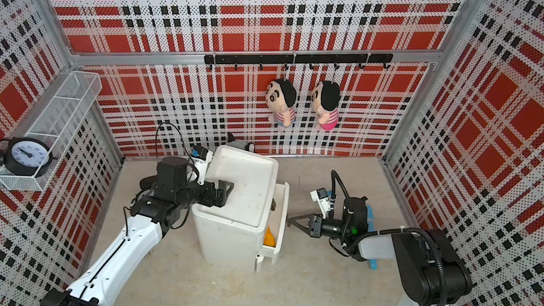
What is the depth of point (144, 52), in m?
0.915
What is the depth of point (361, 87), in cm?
102.9
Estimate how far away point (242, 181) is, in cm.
83.2
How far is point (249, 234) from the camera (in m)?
0.731
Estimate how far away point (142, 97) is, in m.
1.051
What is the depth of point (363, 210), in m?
0.758
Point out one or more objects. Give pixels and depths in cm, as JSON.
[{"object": "white three-drawer cabinet", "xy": [236, 233], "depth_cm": 73.3}, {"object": "grey plush toy", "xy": [248, 145], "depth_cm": 97.4}, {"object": "black hook rail", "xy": [261, 59], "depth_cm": 90.5}, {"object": "boy doll striped shirt", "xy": [281, 94], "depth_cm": 92.9}, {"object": "boy doll pink shirt", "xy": [326, 95], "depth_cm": 94.9}]
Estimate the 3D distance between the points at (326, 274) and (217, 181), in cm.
48.8
